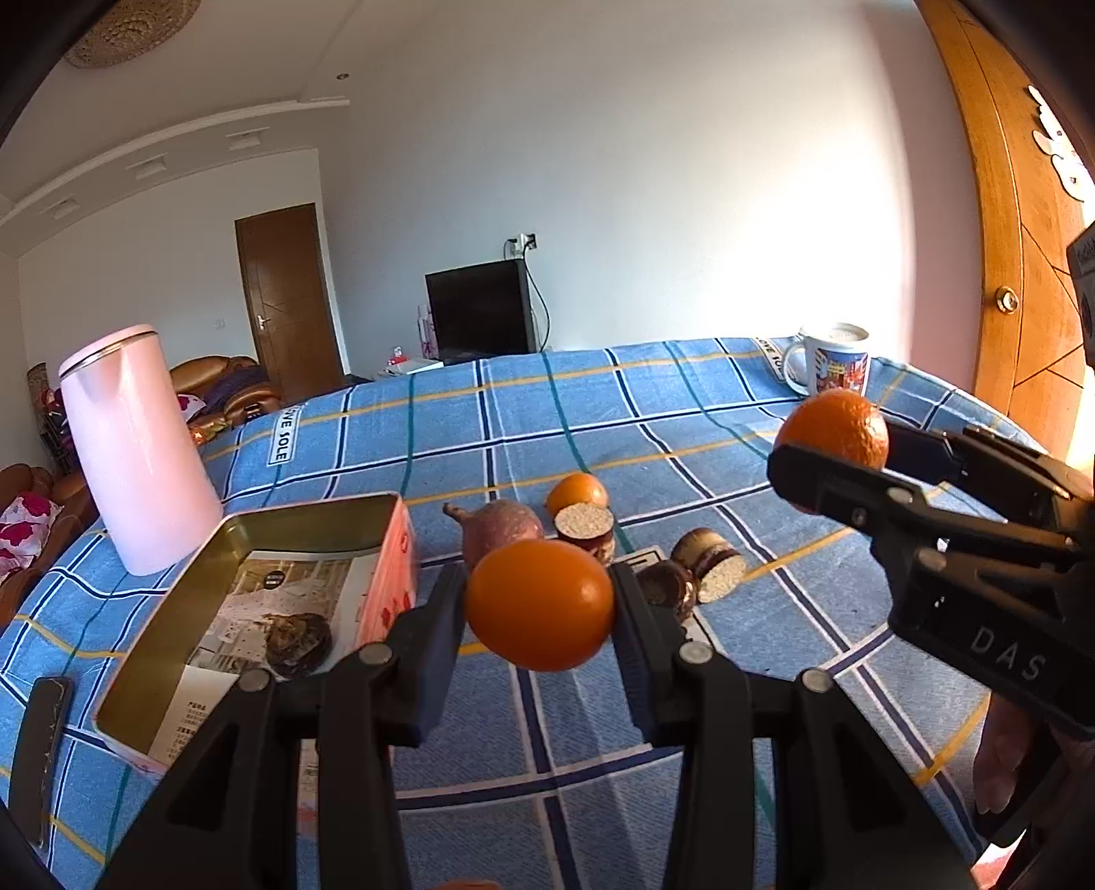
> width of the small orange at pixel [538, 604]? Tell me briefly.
The small orange at pixel [538, 604]: about 3.7 cm.
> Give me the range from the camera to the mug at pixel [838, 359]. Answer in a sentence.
The depth is 36.7 cm.
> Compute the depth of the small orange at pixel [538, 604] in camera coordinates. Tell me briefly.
9.5 cm or so.
